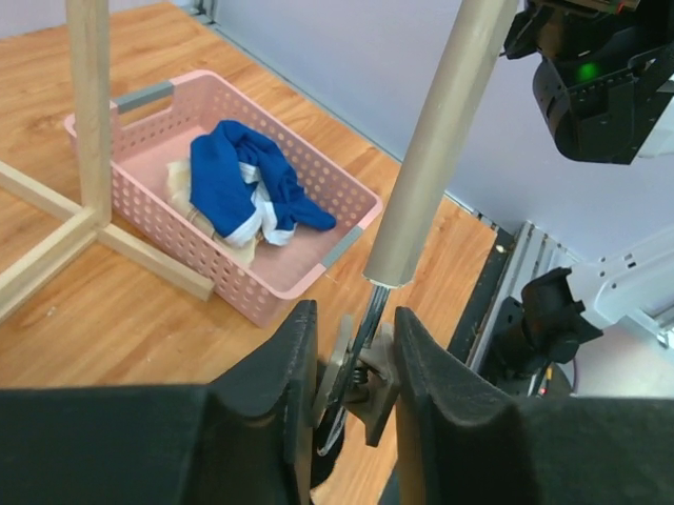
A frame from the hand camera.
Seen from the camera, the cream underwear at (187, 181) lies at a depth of 0.505m.
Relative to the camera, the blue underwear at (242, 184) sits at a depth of 0.471m.
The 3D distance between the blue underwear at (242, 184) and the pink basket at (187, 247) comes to 0.085m.
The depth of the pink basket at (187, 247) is 0.471m.
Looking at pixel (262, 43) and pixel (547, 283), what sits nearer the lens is pixel (547, 283).
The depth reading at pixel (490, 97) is 0.728m.
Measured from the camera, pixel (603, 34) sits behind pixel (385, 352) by 0.125m.
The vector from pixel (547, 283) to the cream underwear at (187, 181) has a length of 0.417m.
